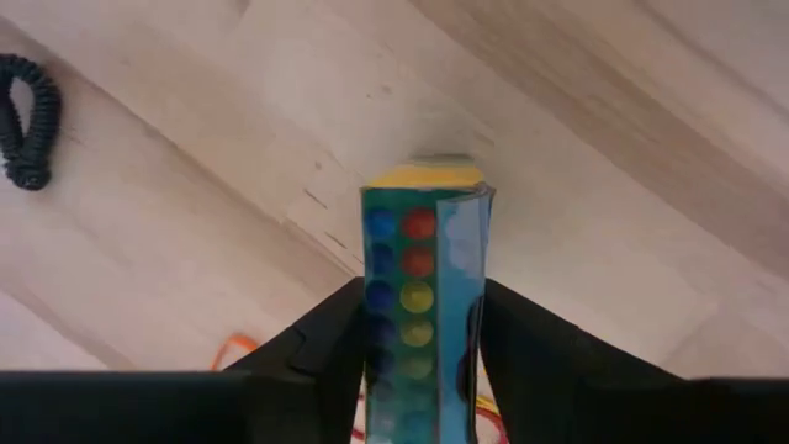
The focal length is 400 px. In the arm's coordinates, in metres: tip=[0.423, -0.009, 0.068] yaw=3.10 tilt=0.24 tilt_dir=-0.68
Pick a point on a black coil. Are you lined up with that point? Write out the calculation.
Black coil: pixel (28, 146)
Where the gripper would land: (430, 294)
Gap right in the image: about -0.207 m
Gap up in the image: about 0.036 m
Image right, in the arm's axes = (cos(yaw), sin(yaw)) = (cos(3.10), sin(3.10)) = (-0.999, 0.042)
Image up, in the arm's axes = (-sin(yaw), cos(yaw)) = (-0.042, -0.999)
Move = gap right * image right + gap up * image up = -0.207 * (-0.999, 0.042) + 0.036 * (-0.042, -0.999) = (0.205, -0.045) m
Goal = tip + move = (0.423, -0.009) + (0.205, -0.045) = (0.628, -0.054) m
Length of the move = sqrt(0.205^2 + (-0.045)^2) = 0.210 m
Lined up (within 0.02 m)? 0.210 >= 0.02, so no
